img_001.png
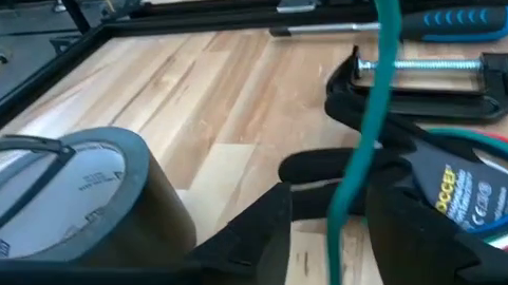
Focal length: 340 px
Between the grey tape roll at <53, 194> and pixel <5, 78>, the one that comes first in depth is the grey tape roll at <53, 194>.
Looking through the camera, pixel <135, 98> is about 40.0 centimetres away.
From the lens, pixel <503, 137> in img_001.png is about 21.5 centimetres away.
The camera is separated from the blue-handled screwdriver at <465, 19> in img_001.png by 31.4 centimetres.
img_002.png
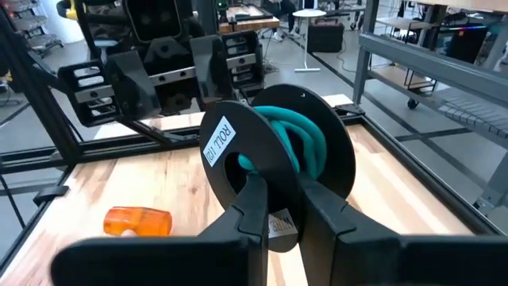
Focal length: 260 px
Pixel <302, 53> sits 404.2 centimetres from the camera.
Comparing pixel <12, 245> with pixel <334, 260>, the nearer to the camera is pixel <334, 260>.
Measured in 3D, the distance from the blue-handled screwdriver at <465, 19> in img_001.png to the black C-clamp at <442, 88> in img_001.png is 10.5 centimetres.
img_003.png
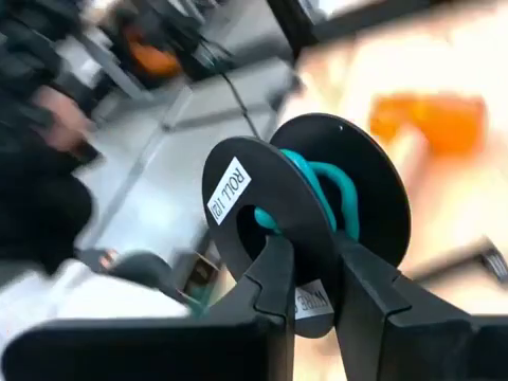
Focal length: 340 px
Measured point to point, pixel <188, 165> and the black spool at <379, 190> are 204.8 centimetres apart.
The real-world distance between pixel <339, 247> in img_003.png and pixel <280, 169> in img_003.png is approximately 2.6 centimetres.
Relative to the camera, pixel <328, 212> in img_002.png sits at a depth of 7.0 centimetres.
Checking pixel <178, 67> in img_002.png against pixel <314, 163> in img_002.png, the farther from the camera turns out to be pixel <178, 67> in img_002.png.
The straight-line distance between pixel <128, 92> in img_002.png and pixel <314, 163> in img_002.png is 18.4 centimetres.
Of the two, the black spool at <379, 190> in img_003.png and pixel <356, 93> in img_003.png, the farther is pixel <356, 93> in img_003.png.
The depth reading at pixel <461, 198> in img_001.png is 18.4 centimetres.
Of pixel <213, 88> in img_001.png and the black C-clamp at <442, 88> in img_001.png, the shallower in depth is the black C-clamp at <442, 88> in img_001.png.
